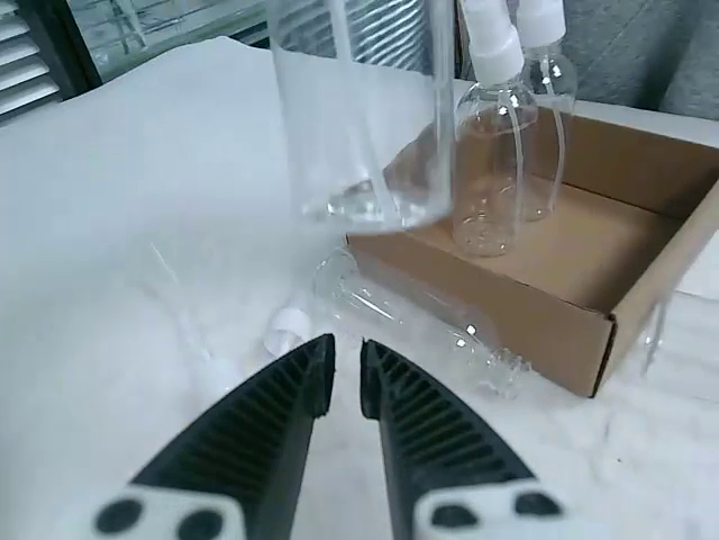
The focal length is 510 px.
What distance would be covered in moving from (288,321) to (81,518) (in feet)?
0.72

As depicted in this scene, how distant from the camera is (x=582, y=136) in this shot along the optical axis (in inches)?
12.66

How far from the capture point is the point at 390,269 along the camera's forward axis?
0.28 metres

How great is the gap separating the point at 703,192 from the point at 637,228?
39 mm

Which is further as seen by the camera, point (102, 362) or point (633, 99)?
point (633, 99)

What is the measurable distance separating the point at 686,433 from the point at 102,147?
19.71 inches

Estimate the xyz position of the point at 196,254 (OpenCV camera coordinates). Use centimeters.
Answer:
(-11.9, -1.1, 34.5)

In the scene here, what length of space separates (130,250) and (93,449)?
0.506 ft

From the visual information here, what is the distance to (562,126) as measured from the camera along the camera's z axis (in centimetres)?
29.9

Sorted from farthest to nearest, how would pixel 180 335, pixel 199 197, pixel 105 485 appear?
pixel 199 197, pixel 180 335, pixel 105 485

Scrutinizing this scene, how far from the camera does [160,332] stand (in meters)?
0.30

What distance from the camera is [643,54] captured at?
392 mm

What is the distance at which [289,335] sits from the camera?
28.4 cm

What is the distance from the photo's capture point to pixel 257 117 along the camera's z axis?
489 mm

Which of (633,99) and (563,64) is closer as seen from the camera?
(563,64)

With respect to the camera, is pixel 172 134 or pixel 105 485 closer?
pixel 105 485

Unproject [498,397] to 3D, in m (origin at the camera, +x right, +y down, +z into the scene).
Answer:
(0.060, 0.060, 0.241)

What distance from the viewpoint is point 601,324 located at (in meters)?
0.20

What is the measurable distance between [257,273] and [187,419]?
10.4cm

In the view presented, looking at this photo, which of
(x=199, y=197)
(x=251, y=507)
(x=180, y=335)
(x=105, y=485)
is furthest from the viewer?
(x=199, y=197)

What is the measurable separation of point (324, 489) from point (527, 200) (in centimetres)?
20.7

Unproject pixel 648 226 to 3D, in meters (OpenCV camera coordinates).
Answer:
(0.169, -0.027, 0.310)

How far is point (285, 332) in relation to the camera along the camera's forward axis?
0.938ft
